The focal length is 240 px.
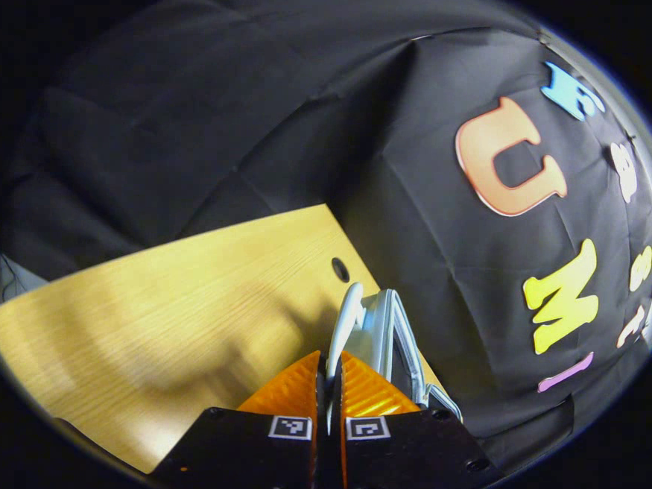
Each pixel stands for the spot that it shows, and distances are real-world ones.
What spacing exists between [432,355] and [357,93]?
79.3 cm

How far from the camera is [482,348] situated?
508 millimetres

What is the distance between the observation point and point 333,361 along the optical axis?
11.7 centimetres

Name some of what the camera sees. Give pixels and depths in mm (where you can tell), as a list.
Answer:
- wooden counter (172,302): 146 mm
- suitcase (392,339)

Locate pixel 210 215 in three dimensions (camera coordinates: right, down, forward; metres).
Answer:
(-0.321, -0.093, 0.606)

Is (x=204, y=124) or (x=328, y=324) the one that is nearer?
(x=328, y=324)

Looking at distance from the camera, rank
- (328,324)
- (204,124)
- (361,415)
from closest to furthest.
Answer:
1. (361,415)
2. (328,324)
3. (204,124)

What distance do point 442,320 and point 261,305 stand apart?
19.62 inches

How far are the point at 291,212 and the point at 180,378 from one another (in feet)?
1.086

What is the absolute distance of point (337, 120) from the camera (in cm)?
48.1

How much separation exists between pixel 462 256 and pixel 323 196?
0.368 m

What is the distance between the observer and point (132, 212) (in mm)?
470

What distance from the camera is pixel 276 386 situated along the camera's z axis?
9.2 cm

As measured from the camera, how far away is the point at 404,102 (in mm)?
423

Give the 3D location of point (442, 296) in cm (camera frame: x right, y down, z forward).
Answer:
(28.3, 14.1, 51.9)

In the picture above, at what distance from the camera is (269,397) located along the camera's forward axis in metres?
0.082

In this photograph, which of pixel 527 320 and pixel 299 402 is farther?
pixel 527 320

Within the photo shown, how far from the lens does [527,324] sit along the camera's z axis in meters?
0.456
